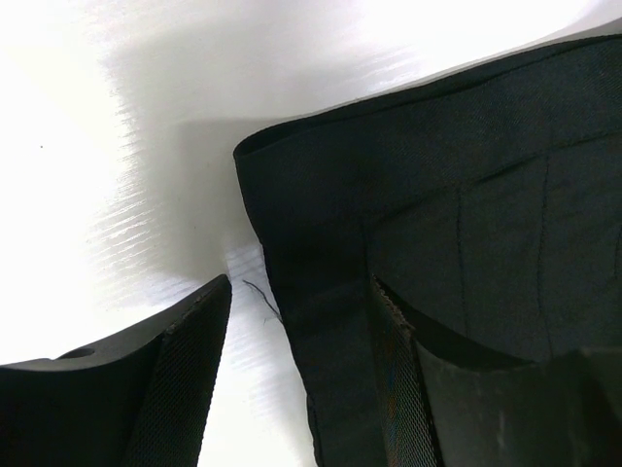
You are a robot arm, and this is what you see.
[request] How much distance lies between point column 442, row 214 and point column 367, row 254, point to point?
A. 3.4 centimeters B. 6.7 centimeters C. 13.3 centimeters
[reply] A. 3.4 centimeters
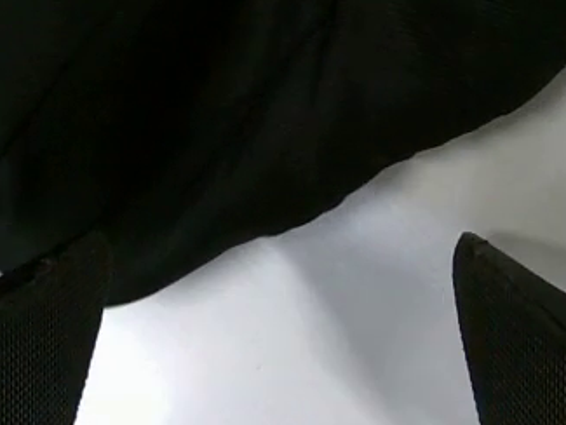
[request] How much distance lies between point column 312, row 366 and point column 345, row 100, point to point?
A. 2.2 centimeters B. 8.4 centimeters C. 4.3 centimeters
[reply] B. 8.4 centimeters
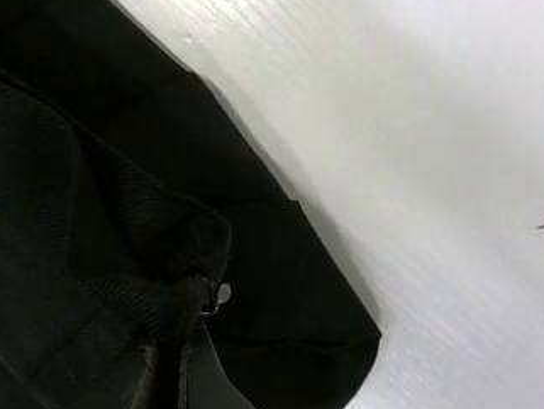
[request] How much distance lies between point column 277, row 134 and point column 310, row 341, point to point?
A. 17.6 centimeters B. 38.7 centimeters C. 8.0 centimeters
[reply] C. 8.0 centimeters
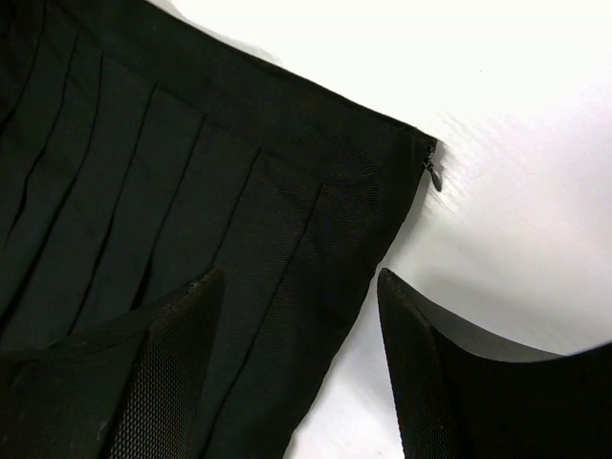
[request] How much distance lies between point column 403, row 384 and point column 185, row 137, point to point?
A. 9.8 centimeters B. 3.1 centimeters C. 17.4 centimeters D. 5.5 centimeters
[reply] C. 17.4 centimeters
